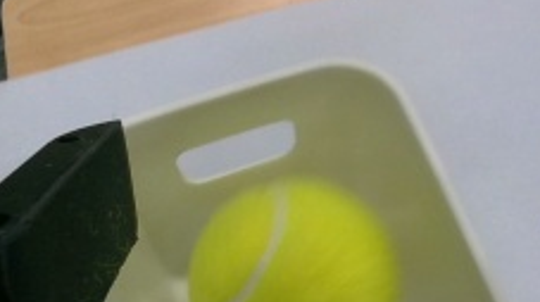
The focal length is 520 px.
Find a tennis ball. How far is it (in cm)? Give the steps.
Pixel: (291, 265)
Edges: (191, 286), (396, 286)
Size in the image = 396 - 191 = 205 px
Actual size: about 6.7 cm
Depth = focal length * actual size / size in the image = 520 * 6.7 / 205 = 17.0 cm
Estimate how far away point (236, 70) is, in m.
0.271
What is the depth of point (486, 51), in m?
0.271
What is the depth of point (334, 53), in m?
0.273
